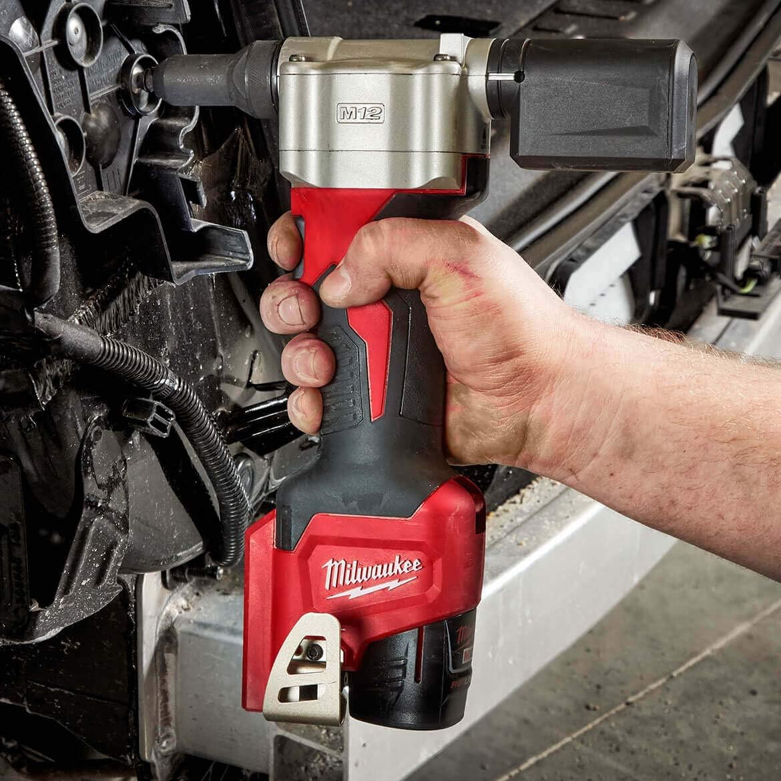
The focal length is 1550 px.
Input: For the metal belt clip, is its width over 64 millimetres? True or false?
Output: False.
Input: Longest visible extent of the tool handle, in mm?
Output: In real life, the tool handle is about 123 millimetres long.
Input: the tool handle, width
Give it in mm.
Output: The true width of the tool handle is 40 millimetres.
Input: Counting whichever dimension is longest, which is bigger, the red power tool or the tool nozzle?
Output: For the red power tool versus the tool nozzle, the larger object is the red power tool.
